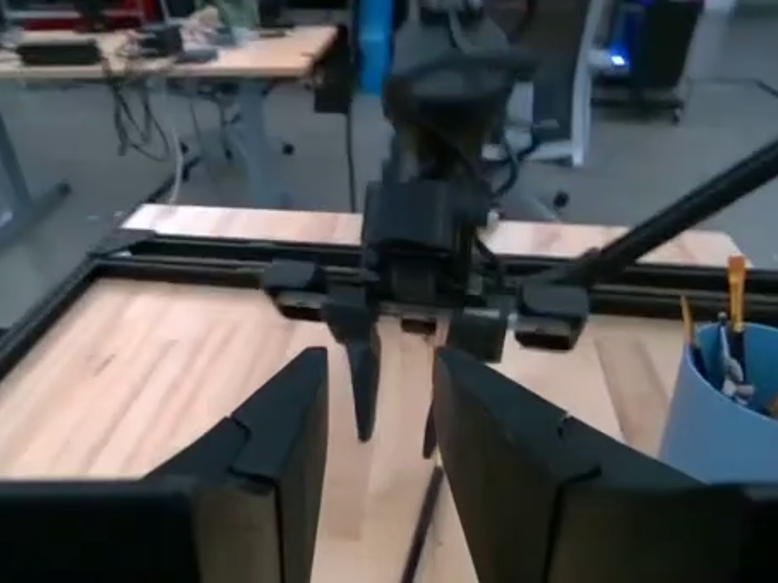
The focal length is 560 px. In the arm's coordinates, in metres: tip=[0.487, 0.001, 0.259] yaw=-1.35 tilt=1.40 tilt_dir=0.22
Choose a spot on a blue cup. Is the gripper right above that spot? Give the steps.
Blue cup: at (729, 444)
Spot straight below the gripper: below the picture
Offset right in the picture ≈ 0.200 m
Offset up in the picture ≈ 0.126 m
Picture right, in the arm's axes = (cos(yaw), sin(yaw)) = (cos(-1.35), sin(-1.35)) = (0.219, -0.976)
Picture up, in the arm's axes = (-sin(yaw), cos(yaw)) = (0.976, 0.219)
Move = offset right × picture right + offset up × picture up = 0.200 × (0.219, -0.976) + 0.126 × (0.976, 0.219) = (0.167, -0.168) m
New position = tip + move = (0.487, 0.001) + (0.167, -0.168) = (0.654, -0.167) m
Length of the move = √(0.167² + (-0.168)²) = 0.237 m
Lined up (within 0.02 m)? 0.237 ≥ 0.02, so no
